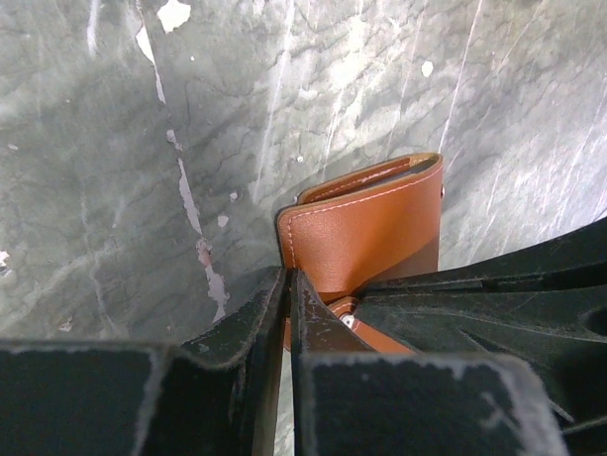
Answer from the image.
Measured from the camera, the spot at (x=51, y=247) is 0.098 m away.
Between the spot at (x=266, y=47) and the card holder at (x=369, y=224), the lens is nearest to the spot at (x=266, y=47).
The real-world distance between the card holder at (x=369, y=224) and the spot at (x=563, y=137) is approximately 0.242 m.
Relative to the camera, the spot at (x=212, y=103) sits at a depth of 0.113 m.
The 3D distance between the spot at (x=67, y=212) and the spot at (x=95, y=111) comes to 0.026 m.
